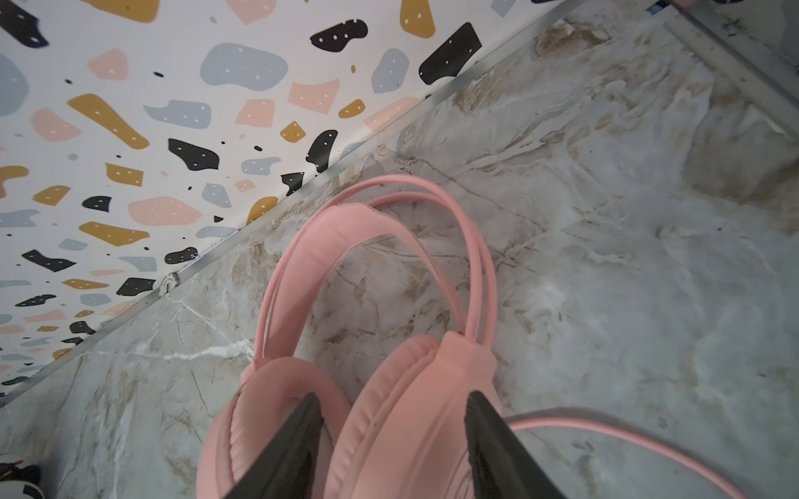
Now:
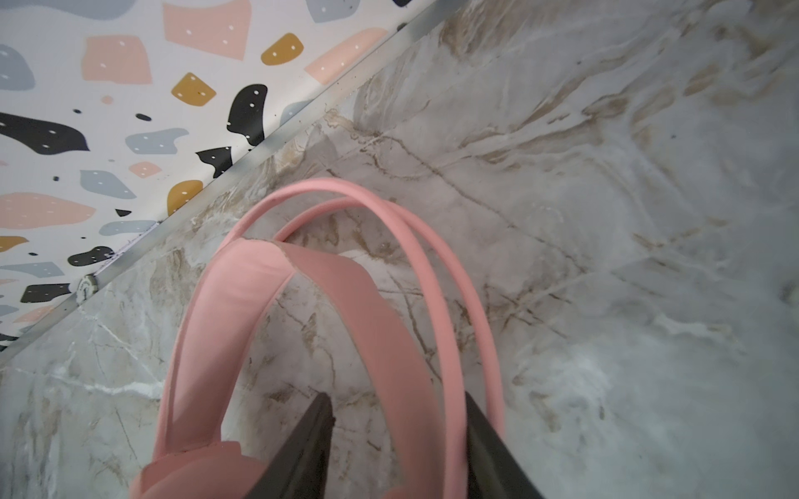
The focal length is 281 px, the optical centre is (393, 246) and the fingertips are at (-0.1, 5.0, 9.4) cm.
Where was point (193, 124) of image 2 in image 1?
[285, 155]
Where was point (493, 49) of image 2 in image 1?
[486, 107]
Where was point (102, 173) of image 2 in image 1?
[218, 186]
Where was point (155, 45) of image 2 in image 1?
[280, 105]
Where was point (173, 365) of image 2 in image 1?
[266, 304]
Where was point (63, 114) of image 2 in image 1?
[215, 144]
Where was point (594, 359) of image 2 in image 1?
[554, 284]
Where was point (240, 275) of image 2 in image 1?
[322, 238]
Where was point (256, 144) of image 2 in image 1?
[321, 171]
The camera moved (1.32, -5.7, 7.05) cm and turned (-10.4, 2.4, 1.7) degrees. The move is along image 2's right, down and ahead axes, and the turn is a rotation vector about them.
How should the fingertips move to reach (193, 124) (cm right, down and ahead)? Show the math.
In image 1: (285, 155)
Lens distortion: small
With the camera's turn undone = (285, 155) rotated by (10.4, -2.4, -1.7) degrees = (258, 96)
Disparity in x = 258 - 193 = 65 px
Pixels from centre = 258 - 393 = -135 px
Depth = (focal length * move right - pixels from centre * move ahead) / disparity = (281 * 1.32 - (-135) * 7.05) / 65 = (370.92 - (-951.75)) / 65 = 1322.67 / 65 = 20.3 cm
Right of the camera ≈ -14.5 cm
Down from the camera ≈ -8.2 cm
From the fingertips = (right, down, depth) - fingertips = (-14.5, -8.2, 20.3) - (-0.1, 5.0, 9.4) = (-14.4, -13.2, 10.9) cm
Is that point where the fingertips would close? no
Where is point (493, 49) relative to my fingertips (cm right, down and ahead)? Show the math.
In image 1: (486, 107)
Lens distortion: small
With the camera's turn undone = (486, 107) rotated by (10.4, -2.4, -1.7) degrees = (478, 36)
Disparity in x = 478 - 493 = -15 px
Pixels from centre = 478 - 393 = 85 px
Depth = (focal length * move right - pixels from centre * move ahead) / disparity = (281 * 1.32 - 85 * 7.05) / (-15) = (370.92 - 599.25) / (-15) = -228.33 / (-15) = 15.2 cm
Right of the camera ≈ 5.5 cm
Down from the camera ≈ -10.0 cm
From the fingertips = (right, down, depth) - fingertips = (5.5, -10.0, 15.2) - (-0.1, 5.0, 9.4) = (5.6, -15.0, 5.8) cm
Is that point where the fingertips would close? no
